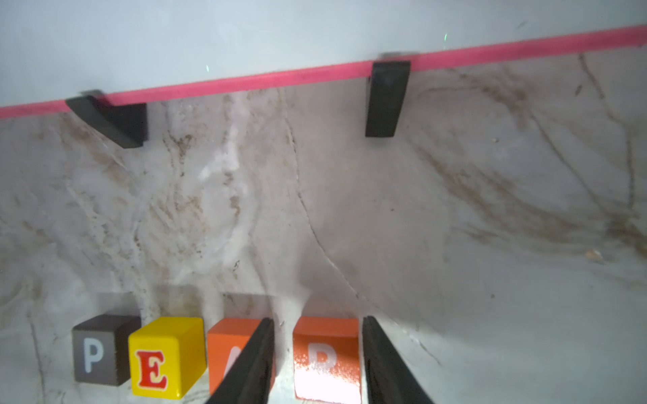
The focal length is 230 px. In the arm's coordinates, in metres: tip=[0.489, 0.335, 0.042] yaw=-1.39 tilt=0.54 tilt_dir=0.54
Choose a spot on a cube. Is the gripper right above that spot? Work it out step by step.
Cube: at (324, 338)
Going straight down, the gripper lands at: (323, 323)
Offset right in the image: about 0.001 m
Offset up in the image: about -0.003 m
Image right, in the arm's axes = (cos(yaw), sin(yaw)) = (cos(-1.39), sin(-1.39)) = (0.180, -0.984)
Image up, in the arm's axes = (-sin(yaw), cos(yaw)) = (0.984, 0.180)
Move = offset right * image right + offset up * image up = 0.001 * (0.180, -0.984) + (-0.003) * (0.984, 0.180) = (-0.003, -0.002) m
New position = tip + move = (0.489, 0.335) + (-0.003, -0.002) = (0.486, 0.333) m
Length of the move = sqrt((-0.003)^2 + (-0.002)^2) = 0.004 m
Lined up (within 0.02 m)? 0.004 < 0.02, so yes
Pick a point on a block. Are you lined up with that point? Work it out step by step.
Block: at (99, 337)
Going straight down, the gripper lands at: (323, 323)
Offset right in the image: about -0.125 m
Offset up in the image: about -0.019 m
Image right, in the arm's axes = (cos(yaw), sin(yaw)) = (cos(-1.39), sin(-1.39)) = (0.180, -0.984)
Image up, in the arm's axes = (-sin(yaw), cos(yaw)) = (0.984, 0.180)
Move = offset right * image right + offset up * image up = -0.125 * (0.180, -0.984) + (-0.019) * (0.984, 0.180) = (-0.041, 0.120) m
New position = tip + move = (0.489, 0.335) + (-0.041, 0.120) = (0.448, 0.455) m
Length of the move = sqrt((-0.041)^2 + 0.120^2) = 0.127 m
Lined up (within 0.02 m)? 0.127 >= 0.02, so no
